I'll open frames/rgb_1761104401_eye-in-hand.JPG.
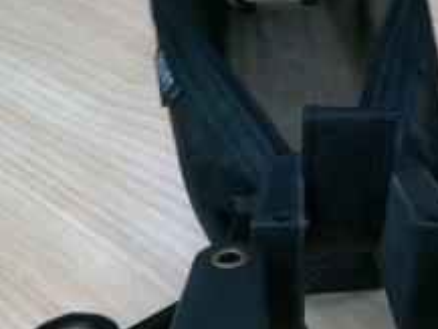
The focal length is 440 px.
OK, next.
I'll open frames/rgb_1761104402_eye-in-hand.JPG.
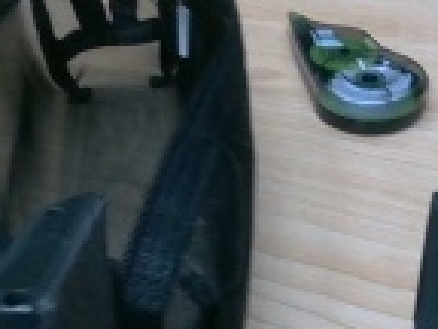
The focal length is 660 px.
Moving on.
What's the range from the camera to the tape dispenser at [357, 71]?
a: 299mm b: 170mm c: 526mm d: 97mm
a
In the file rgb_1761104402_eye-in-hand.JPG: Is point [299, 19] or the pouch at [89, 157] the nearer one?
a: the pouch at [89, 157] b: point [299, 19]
a
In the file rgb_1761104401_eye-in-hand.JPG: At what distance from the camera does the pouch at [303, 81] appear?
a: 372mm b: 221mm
b
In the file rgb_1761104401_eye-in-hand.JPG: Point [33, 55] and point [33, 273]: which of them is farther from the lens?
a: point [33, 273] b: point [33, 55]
b
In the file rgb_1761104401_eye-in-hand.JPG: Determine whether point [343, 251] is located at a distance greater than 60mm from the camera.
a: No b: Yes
b
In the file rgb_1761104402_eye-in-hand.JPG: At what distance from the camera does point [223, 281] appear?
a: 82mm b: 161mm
b
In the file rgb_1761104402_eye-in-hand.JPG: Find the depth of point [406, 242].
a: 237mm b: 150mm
a
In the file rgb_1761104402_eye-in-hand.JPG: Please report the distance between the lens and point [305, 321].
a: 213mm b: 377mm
a
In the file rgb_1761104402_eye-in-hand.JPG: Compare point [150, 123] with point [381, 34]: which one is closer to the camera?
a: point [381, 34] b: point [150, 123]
b
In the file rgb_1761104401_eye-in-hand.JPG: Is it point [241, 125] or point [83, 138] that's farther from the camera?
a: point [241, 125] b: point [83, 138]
b
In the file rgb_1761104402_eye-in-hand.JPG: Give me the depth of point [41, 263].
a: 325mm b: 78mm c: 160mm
b
